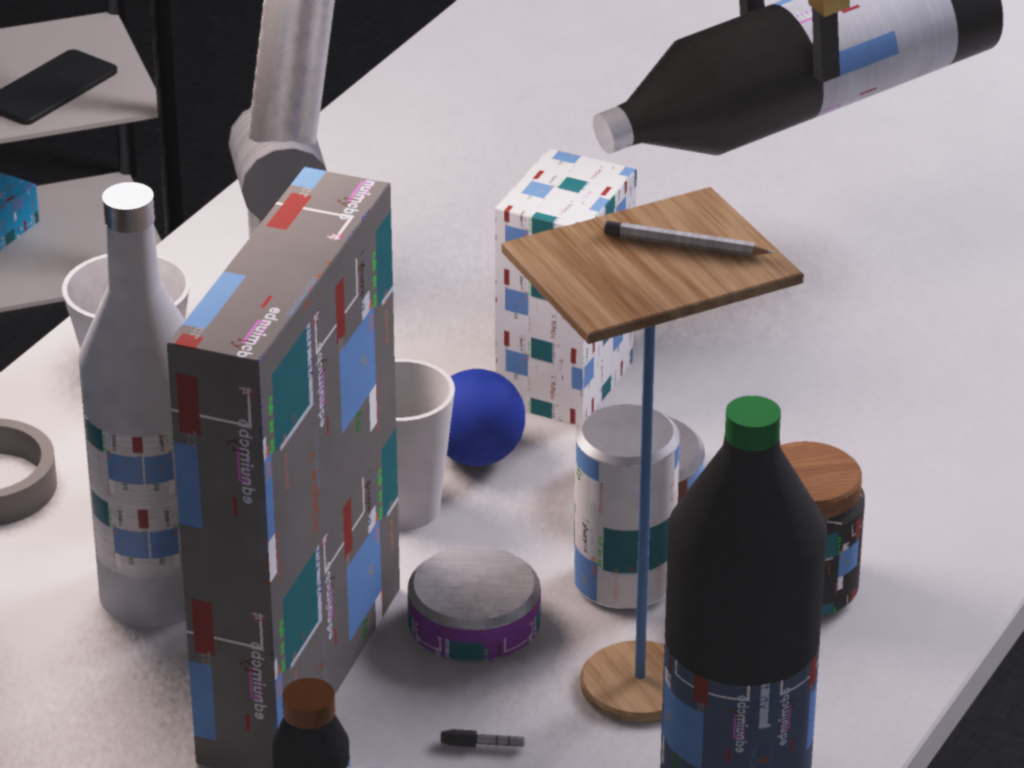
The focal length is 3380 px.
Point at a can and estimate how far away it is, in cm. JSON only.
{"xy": [474, 604], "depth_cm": 213.7}
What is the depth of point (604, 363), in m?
2.366
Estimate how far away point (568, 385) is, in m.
2.341
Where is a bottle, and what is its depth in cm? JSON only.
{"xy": [775, 71], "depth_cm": 238.8}
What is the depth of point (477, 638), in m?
2.127
